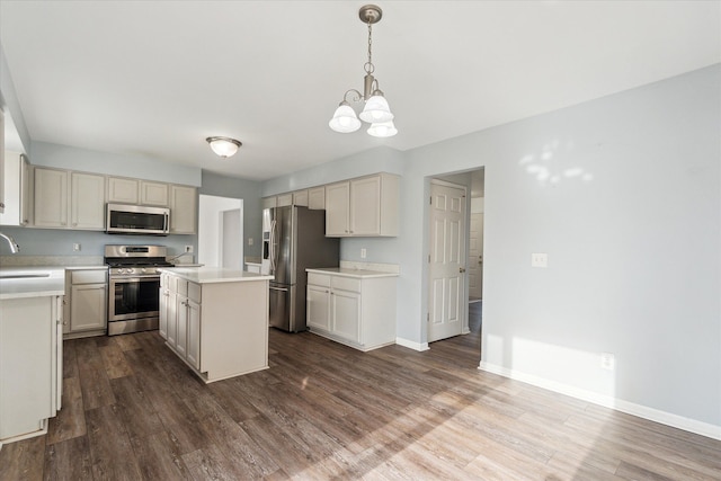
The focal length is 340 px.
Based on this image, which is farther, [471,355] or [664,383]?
[471,355]

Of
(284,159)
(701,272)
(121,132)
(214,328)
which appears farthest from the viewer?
(284,159)

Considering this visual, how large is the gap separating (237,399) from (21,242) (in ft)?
12.8

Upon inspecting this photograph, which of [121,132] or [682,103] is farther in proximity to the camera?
[121,132]

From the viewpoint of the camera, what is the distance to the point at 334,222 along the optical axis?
4.81 metres

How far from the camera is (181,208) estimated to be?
5.23 meters

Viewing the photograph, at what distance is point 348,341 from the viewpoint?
413cm

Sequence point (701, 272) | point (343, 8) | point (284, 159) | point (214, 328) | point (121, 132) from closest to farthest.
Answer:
point (343, 8) → point (701, 272) → point (214, 328) → point (121, 132) → point (284, 159)

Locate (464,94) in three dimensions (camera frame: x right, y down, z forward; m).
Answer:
(0.84, -1.18, 2.72)

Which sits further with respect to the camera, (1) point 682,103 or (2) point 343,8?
(1) point 682,103

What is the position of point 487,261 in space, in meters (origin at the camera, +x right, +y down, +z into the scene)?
(1.31, 0.22, 3.48)

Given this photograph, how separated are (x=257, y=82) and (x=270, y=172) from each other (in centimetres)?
327

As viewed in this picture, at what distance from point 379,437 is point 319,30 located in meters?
2.52

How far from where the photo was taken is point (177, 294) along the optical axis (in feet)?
11.6

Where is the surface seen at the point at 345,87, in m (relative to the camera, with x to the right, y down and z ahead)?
(-0.12, -1.18, 2.61)

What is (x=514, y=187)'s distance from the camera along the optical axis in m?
3.26

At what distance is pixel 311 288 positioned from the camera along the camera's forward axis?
4.70 m

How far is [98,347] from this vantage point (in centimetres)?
394

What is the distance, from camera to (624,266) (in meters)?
2.62

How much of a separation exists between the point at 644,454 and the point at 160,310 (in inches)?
185

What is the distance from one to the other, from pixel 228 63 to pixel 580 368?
3602 millimetres

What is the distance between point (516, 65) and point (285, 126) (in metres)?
2.22

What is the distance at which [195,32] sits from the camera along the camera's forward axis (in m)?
1.99
